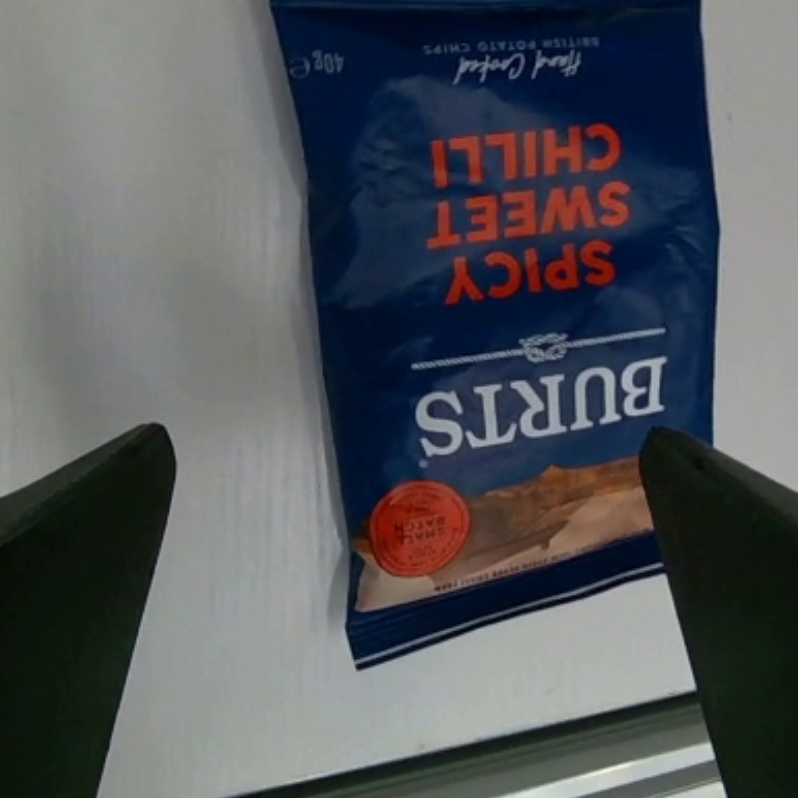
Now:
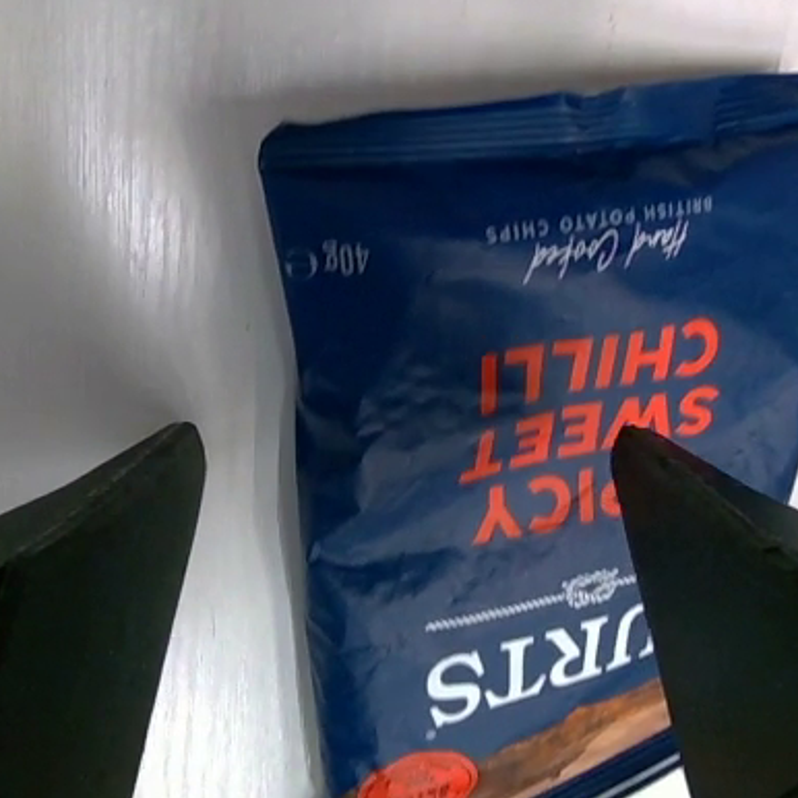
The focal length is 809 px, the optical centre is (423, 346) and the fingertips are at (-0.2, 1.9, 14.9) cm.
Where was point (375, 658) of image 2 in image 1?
[373, 389]
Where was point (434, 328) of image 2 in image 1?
[393, 114]
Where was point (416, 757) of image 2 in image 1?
[413, 484]
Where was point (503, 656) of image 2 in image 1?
[477, 399]
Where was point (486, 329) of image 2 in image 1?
[432, 120]
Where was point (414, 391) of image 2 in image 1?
[382, 160]
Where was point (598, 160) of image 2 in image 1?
[508, 13]
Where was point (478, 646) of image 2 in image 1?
[455, 387]
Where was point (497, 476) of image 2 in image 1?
[458, 247]
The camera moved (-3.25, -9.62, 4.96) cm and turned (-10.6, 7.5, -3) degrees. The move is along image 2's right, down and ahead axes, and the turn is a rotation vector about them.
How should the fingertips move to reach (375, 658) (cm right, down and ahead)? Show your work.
In image 1: (373, 389)
Lens distortion: small
With the camera's turn undone = (373, 389) rotated by (10.6, -7.5, 3) degrees = (266, 232)
Parallax in y = 232 - 658 = -426 px
Pixels from centre = 232 - 346 = -114 px
Depth = (focal length × move down - pixels from centre × move ahead) / parallax = (809 × (-9.62) - (-114) × 4.96) / (-426) = (-7782.58 - (-565.44)) / (-426) = -7217.14 / (-426) = 16.9 cm
Right of the camera = (x - centre x) × depth / focal length = (375 - 423) × 16.9 / 809 = -1.0 cm
Down from the camera = (y - centre y) × depth / focal length = (658 - 346) × 16.9 / 809 = 6.5 cm
From the fingertips = (right, down, depth) - fingertips = (-1.0, 6.5, 16.9) - (-0.2, 1.9, 14.9) = (-0.8, 4.6, 2.0) cm
Between the fingers? no
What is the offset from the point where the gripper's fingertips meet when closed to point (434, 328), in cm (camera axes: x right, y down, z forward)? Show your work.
In image 1: (393, 114)
Lens distortion: small
With the camera's turn undone = (393, 114) rotated by (10.6, -7.5, 3) degrees = (297, -68)
Parallax in y = -68 - 328 = -396 px
Pixels from centre = -68 - 346 = -414 px
Depth = (focal length × move down - pixels from centre × move ahead) / parallax = (809 × (-9.62) - (-414) × 4.96) / (-396) = (-7782.58 - (-2053.44)) / (-396) = -5729.14 / (-396) = 14.5 cm
Right of the camera = (x - centre x) × depth / focal length = (434 - 423) × 14.5 / 809 = 0.2 cm
Down from the camera = (y - centre y) × depth / focal length = (328 - 346) × 14.5 / 809 = -0.3 cm
From the fingertips = (right, down, depth) - fingertips = (0.2, -0.3, 14.5) - (-0.2, 1.9, 14.9) = (0.4, -2.2, -0.4) cm
Between the fingers? maybe
